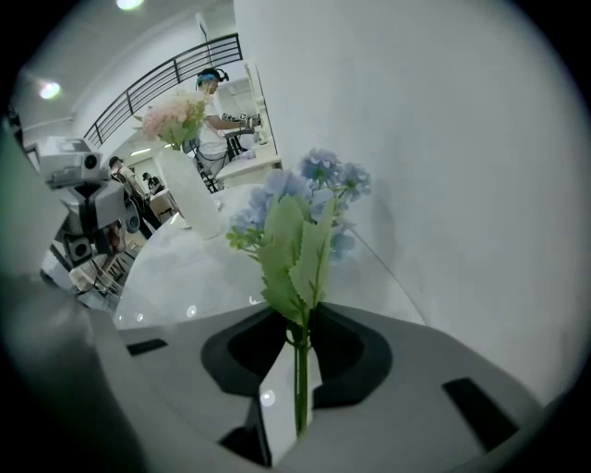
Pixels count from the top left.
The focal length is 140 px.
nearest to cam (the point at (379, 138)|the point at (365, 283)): The point at (379, 138)
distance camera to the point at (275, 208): 91 mm
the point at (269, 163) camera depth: 924 mm
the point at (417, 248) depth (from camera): 108 mm
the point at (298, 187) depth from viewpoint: 106 mm
